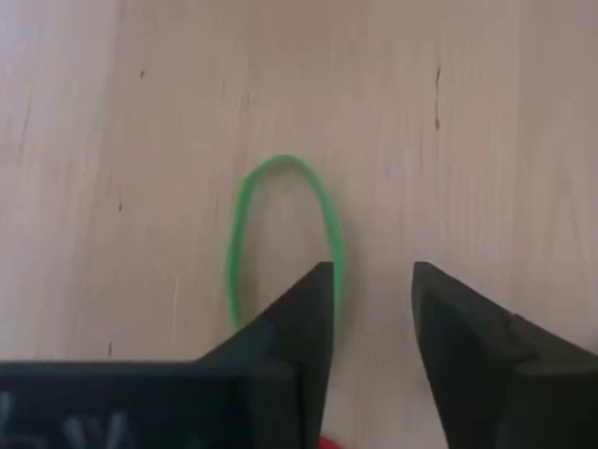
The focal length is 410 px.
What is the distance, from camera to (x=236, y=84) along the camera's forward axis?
0.141 meters

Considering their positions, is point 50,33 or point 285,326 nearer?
point 285,326

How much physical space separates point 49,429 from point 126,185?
114 millimetres

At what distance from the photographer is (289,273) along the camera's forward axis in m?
0.132

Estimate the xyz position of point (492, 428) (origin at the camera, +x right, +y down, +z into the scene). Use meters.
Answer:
(0.031, 0.033, 0.063)

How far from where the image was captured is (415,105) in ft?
0.440

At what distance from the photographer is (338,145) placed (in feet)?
0.444

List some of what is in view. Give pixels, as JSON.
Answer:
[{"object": "green band", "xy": [335, 250]}]

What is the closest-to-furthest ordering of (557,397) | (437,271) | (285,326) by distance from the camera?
(557,397), (285,326), (437,271)

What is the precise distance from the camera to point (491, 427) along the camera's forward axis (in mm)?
64

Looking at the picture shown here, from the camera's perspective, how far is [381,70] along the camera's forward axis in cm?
13.7

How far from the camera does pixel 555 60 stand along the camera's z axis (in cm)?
13.1

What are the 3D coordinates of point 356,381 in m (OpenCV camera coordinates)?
(0.018, 0.049, 0.127)

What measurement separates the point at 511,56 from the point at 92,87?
0.146 meters

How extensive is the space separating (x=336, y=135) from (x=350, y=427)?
9.4 cm

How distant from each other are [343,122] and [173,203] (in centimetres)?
6.3

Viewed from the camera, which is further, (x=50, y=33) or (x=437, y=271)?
(x=50, y=33)

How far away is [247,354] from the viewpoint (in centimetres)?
6.4
